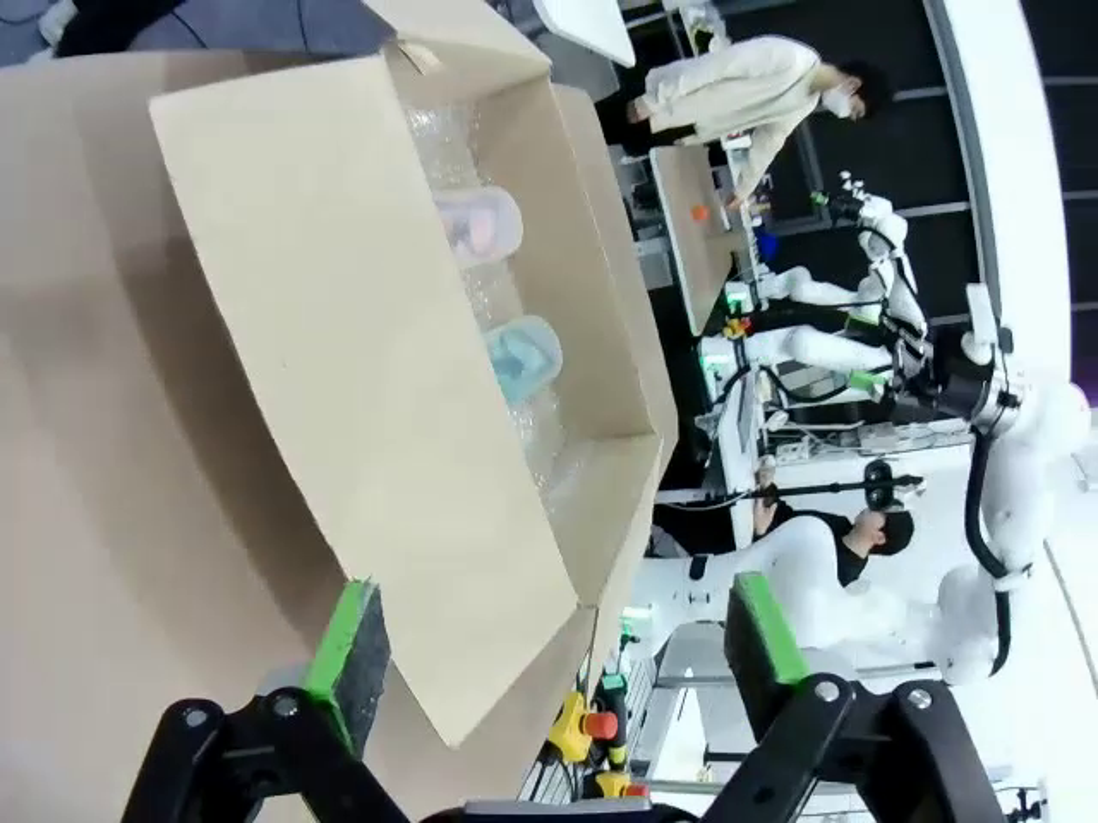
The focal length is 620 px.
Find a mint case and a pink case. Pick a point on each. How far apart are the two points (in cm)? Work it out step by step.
Mint case: at (524, 359), depth ~ 51.2 cm
Pink case: at (477, 220), depth ~ 46.8 cm
Gap across the image ~ 11.2 cm
Depth gap = 51.2 - 46.8 = 4.4 cm
Total distance = sqrt(gap across the image**2 + depth gap**2) = sqrt(11.2**2 + 4.4**2) = 12.0 cm
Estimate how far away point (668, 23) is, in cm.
345.0
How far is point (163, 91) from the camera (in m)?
0.25
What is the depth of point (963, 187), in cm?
352.6
